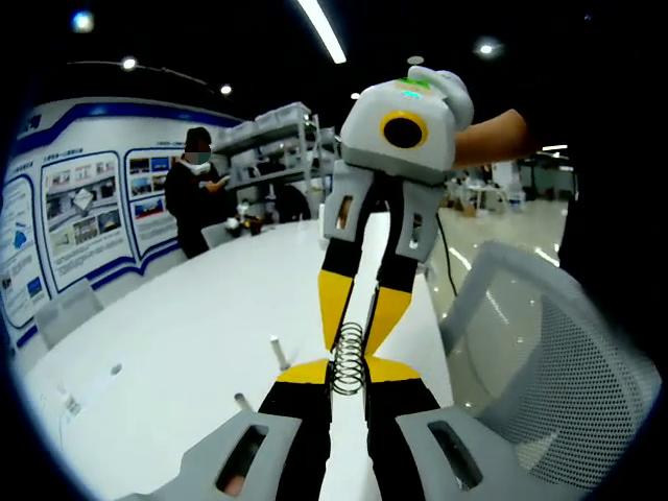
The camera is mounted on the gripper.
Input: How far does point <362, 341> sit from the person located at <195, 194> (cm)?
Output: The estimated distance from point <362, 341> to the person located at <195, 194> is 149.0 centimeters.
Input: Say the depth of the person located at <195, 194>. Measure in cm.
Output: The camera is separated from the person located at <195, 194> by 118.0 centimeters.
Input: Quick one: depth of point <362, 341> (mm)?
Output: From the viewpoint of this photo, point <362, 341> is 131 millimeters away.
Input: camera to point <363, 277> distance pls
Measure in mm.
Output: Point <363, 277> sits 571 millimeters from the camera.
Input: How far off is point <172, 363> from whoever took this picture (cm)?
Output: Along the camera's viewing axis, point <172, 363> is 28.6 centimeters out.
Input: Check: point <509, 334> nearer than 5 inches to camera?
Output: no
